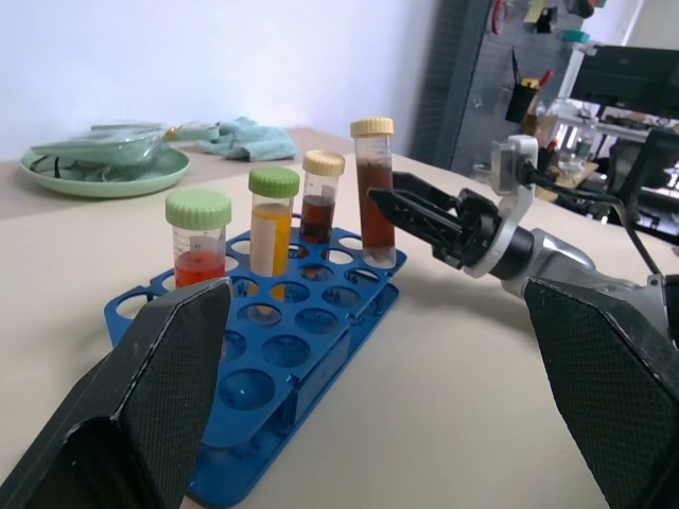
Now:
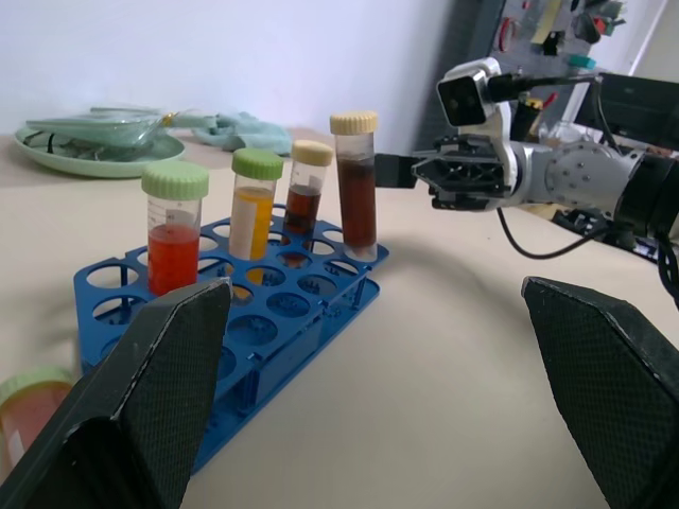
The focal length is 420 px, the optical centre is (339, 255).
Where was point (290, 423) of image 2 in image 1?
[330, 439]
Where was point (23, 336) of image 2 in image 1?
[59, 371]
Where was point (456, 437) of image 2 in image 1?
[493, 439]
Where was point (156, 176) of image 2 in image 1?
[181, 208]
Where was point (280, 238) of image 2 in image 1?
[297, 249]
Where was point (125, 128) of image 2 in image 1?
[130, 147]
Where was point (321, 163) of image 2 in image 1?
[334, 173]
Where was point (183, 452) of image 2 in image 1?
on the gripper
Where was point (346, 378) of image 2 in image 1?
[378, 387]
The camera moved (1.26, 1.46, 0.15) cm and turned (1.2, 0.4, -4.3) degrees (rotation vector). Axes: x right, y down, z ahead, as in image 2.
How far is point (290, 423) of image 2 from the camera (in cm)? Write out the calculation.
Match in image 1: (330, 439)
Lens distortion: small
Without the rotation = (330, 439) rotated by (-1.2, -0.4, 4.3) degrees = (313, 448)
Parallax in y = 448 - 423 = 25 px
Pixels from centre = 448 - 255 = 193 px
Depth = (focal length * move down - pixels from centre * move ahead) / parallax = (420 * 1.46 - 193 * 0.15) / 25 = (613.2 - 28.95) / 25 = 584.25 / 25 = 23.4 cm
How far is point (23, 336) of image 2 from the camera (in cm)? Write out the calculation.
Match in image 1: (59, 371)
Lens distortion: small
Without the rotation = (59, 371) rotated by (-1.2, -0.4, 4.3) degrees = (45, 359)
Parallax in y = 359 - 336 = 23 px
Pixels from centre = 359 - 255 = 104 px
Depth = (focal length * move down - pixels from centre * move ahead) / parallax = (420 * 1.46 - 104 * 0.15) / 23 = (613.2 - 15.6) / 23 = 597.6 / 23 = 26.0 cm
